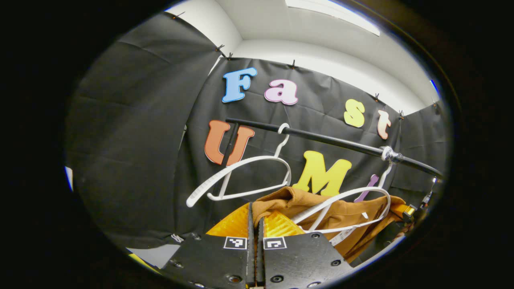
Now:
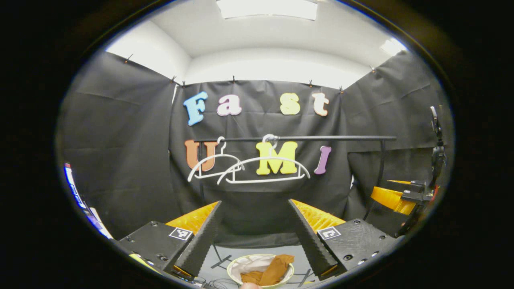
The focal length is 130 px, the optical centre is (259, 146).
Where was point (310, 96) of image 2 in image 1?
[374, 112]
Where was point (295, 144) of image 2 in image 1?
[349, 164]
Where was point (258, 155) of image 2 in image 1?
[302, 165]
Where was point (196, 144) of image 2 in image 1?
[226, 128]
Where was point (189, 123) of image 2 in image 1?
[224, 100]
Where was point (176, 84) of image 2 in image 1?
[221, 54]
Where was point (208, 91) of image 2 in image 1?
[259, 69]
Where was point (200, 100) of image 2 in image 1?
[247, 76]
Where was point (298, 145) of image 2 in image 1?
[352, 166]
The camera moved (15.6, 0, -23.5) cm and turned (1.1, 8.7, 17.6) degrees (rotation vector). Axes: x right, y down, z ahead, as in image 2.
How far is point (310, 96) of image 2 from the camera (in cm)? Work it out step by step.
Same point in image 1: (374, 112)
Lens distortion: too large to triangulate
Estimated depth ≈ 93.1 cm
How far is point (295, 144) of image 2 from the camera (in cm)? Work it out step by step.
Same point in image 1: (349, 164)
Lens distortion: too large to triangulate
Estimated depth ≈ 89.9 cm
